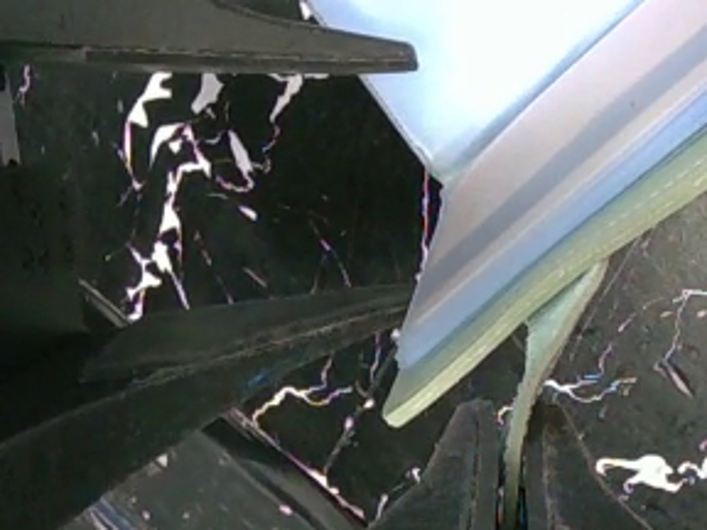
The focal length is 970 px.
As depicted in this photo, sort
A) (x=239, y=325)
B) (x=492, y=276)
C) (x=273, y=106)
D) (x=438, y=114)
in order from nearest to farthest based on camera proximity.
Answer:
(x=492, y=276) → (x=239, y=325) → (x=438, y=114) → (x=273, y=106)

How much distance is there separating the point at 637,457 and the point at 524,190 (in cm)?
9.0

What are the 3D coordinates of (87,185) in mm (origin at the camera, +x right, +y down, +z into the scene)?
(-82, -25, 323)

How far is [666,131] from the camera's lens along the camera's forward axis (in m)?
0.151

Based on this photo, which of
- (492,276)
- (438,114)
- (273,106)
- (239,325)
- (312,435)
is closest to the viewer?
(492,276)

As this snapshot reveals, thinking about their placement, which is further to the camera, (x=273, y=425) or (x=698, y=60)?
(x=273, y=425)

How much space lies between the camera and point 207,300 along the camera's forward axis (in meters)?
0.309

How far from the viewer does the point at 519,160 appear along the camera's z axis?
0.674 ft

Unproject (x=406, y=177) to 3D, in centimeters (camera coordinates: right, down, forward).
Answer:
(1.4, -2.3, 25.6)

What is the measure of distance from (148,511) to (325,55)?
0.716 ft

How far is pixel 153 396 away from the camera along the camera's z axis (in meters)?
0.181

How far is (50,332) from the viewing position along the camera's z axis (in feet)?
0.697

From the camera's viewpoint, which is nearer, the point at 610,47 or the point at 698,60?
the point at 698,60

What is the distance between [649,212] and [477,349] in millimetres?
47

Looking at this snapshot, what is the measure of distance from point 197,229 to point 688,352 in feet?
0.498

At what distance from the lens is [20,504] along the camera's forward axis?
16.0 centimetres

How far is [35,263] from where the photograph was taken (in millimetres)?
210

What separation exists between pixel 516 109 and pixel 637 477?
0.327 feet

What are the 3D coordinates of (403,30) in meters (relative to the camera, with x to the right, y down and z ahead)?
(0.013, -0.057, 0.237)

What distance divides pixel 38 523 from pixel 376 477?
142 millimetres

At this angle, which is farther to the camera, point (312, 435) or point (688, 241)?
point (312, 435)

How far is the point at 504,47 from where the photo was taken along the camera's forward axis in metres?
0.224

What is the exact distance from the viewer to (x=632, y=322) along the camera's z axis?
230 mm
